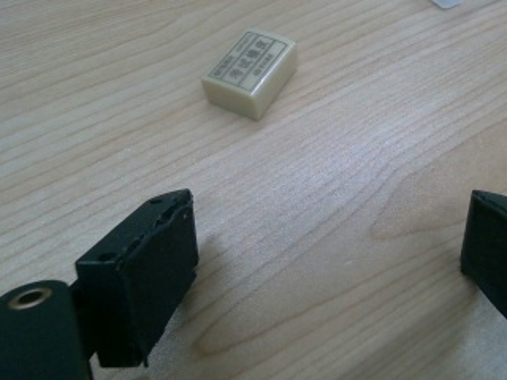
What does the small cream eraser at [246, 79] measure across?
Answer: Somewhere near 2.3 cm.
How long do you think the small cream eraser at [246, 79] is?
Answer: It measures roughly 3.4 cm.
